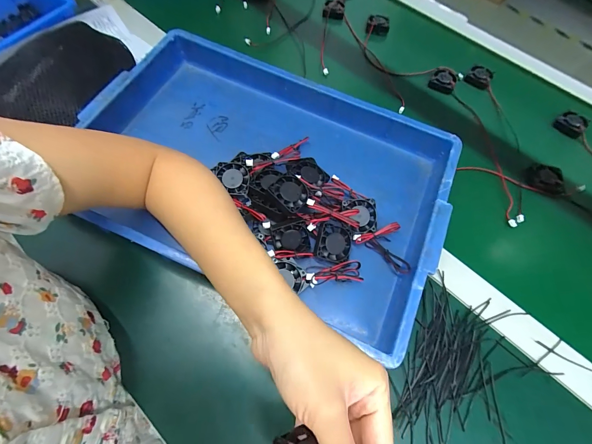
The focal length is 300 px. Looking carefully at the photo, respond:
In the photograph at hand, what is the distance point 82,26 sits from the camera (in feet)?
1.40

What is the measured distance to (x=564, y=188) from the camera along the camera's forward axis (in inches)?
15.72

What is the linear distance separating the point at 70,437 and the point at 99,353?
0.06 metres

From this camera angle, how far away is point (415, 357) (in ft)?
1.00

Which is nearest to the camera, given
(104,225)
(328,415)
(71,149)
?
(328,415)

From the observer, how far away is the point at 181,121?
1.380 ft

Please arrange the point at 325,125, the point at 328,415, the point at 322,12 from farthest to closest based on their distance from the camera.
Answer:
the point at 322,12 > the point at 325,125 > the point at 328,415

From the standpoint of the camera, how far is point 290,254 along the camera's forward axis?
32.1 centimetres

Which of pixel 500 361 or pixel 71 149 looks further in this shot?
pixel 500 361

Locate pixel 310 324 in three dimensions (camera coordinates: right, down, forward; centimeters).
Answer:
(0.9, 6.4, 18.6)

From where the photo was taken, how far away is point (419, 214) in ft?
1.22

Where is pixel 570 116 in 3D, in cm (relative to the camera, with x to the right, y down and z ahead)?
(43.1, -16.6, 46.7)

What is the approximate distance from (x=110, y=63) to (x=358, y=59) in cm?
40.2

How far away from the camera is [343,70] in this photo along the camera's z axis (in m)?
0.52

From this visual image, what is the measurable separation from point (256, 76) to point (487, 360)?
444 mm

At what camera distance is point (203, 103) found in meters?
0.42

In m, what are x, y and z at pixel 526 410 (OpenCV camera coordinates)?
(0.224, 0.184, 0.289)

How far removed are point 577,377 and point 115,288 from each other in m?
0.50

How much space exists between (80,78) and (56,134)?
0.27 meters

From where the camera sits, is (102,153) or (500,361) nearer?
(102,153)

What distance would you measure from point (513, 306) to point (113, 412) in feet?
1.32

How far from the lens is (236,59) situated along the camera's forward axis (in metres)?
0.41
